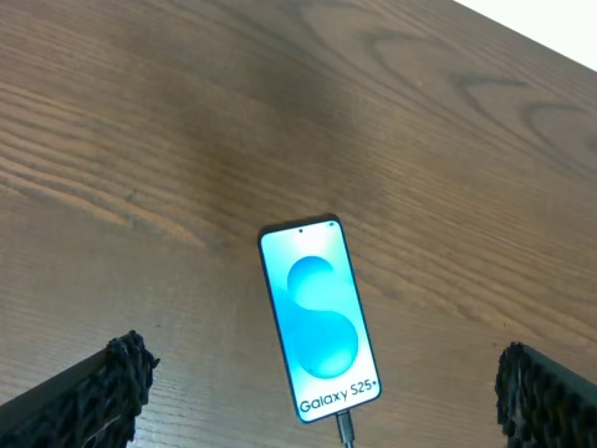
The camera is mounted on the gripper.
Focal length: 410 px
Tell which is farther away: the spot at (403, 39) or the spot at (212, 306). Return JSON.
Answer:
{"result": "spot at (403, 39)"}
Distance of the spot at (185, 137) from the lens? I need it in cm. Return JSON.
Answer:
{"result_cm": 34.6}
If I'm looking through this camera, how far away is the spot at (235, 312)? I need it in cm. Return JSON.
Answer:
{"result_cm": 32.9}
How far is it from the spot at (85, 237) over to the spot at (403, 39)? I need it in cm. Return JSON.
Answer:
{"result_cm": 35.8}
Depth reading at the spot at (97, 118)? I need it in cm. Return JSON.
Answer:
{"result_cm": 33.2}
